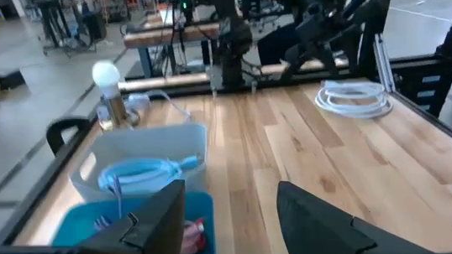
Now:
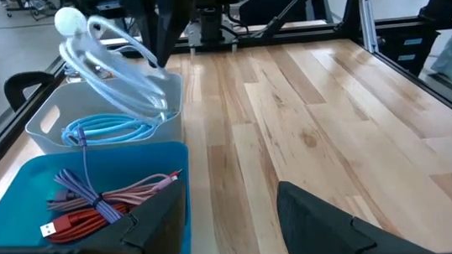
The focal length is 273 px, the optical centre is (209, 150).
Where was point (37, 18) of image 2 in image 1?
[70, 54]
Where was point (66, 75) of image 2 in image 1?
[99, 119]
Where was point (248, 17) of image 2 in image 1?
[267, 53]
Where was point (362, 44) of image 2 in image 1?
[379, 83]
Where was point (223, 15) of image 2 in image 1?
[243, 60]
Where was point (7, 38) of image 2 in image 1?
[43, 74]
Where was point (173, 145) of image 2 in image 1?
[200, 196]
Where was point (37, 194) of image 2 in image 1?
[77, 239]
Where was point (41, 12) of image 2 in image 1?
[73, 50]
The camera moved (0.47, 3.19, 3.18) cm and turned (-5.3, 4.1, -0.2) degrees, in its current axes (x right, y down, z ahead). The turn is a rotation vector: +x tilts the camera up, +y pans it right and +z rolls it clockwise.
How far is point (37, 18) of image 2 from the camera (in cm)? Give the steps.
In image 1: (70, 54)
Lens distortion: small
Corrected for the turn = (70, 54) rotated by (5.3, -4.1, 0.2) degrees = (39, 19)
Parallax in x = 39 − 37 = 2 px, too small to triangulate
Depth by eye ≈ 496.1 cm
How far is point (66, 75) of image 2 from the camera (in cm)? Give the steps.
In image 1: (99, 119)
Lens distortion: small
Corrected for the turn = (99, 119) rotated by (5.3, -4.1, 0.2) degrees = (74, 91)
Parallax in y = 91 − 75 = 16 px
Pixels from centre = 91 − 150 = -59 px
Depth = (focal length × move down − pixels from centre × move ahead) / parallax = (273 × 3.19 − (-59) × 3.18) / 16 = (870.87 − (-187.62)) / 16 = 1058.49 / 16 = 66.2 cm
